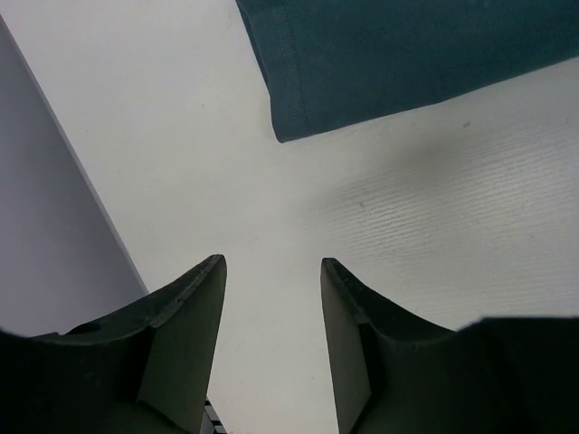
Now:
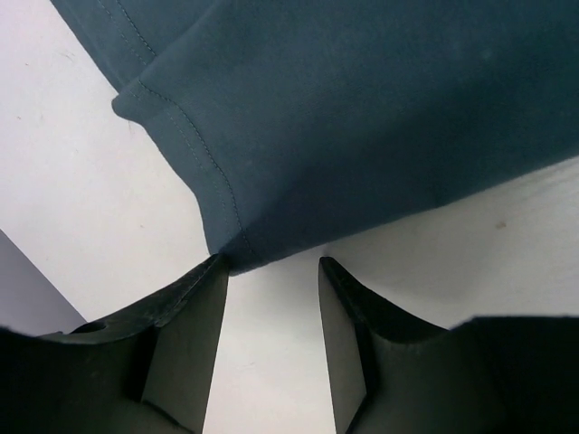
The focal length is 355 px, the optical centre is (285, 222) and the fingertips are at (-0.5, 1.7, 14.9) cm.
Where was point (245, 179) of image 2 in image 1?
[313, 69]
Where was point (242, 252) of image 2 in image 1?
[298, 121]
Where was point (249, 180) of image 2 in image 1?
[316, 70]
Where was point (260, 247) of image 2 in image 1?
[312, 116]
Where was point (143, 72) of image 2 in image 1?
out of view
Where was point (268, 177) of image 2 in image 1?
[328, 69]
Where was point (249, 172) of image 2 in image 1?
[318, 64]
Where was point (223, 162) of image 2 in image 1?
[301, 54]
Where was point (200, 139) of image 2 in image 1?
[290, 35]
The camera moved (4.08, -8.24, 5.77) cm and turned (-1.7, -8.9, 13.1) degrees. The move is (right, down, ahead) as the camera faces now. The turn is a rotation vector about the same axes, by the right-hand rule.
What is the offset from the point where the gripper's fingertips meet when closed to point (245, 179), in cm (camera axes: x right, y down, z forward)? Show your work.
In image 1: (313, 69)
Lens distortion: small
Without the rotation = (313, 69) rotated by (1.7, 8.9, -13.1) degrees = (332, 45)
Shift in y = 45 - 179 = -134 px
Pixels from centre = 45 - 222 = -177 px
Depth = (focal length * move down - pixels from centre * move ahead) / shift = (355 * (-8.24) - (-177) * 5.77) / (-134) = (-2925.2 - (-1021.29)) / (-134) = -1903.91 / (-134) = 14.2 cm
Right of the camera = (x - centre x) * depth / focal length = (245 - 285) * 14.2 / 355 = -1.6 cm
Down from the camera = (y - centre y) * depth / focal length = (179 - 222) * 14.2 / 355 = -1.7 cm
Offset = (right, down, depth) - fingertips = (-1.6, -1.7, 14.2) - (-0.5, 1.7, 14.9) = (-1.1, -3.4, -0.7) cm
Would closing now pinch that exact spot? no
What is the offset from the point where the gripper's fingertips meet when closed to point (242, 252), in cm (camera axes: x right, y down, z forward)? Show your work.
In image 1: (298, 121)
Lens distortion: small
Without the rotation = (298, 121) rotated by (1.7, 8.9, -13.1) degrees = (329, 102)
Shift in y = 102 - 252 = -150 px
Pixels from centre = 102 - 222 = -120 px
Depth = (focal length * move down - pixels from centre * move ahead) / shift = (355 * (-8.24) - (-120) * 5.77) / (-150) = (-2925.2 - (-692.4)) / (-150) = -2232.8 / (-150) = 14.9 cm
Right of the camera = (x - centre x) * depth / focal length = (242 - 285) * 14.9 / 355 = -1.8 cm
Down from the camera = (y - centre y) * depth / focal length = (252 - 222) * 14.9 / 355 = 1.3 cm
Offset = (right, down, depth) - fingertips = (-1.8, 1.3, 14.9) - (-0.5, 1.7, 14.9) = (-1.3, -0.4, 0.0) cm
Would closing now pinch that exact spot? yes
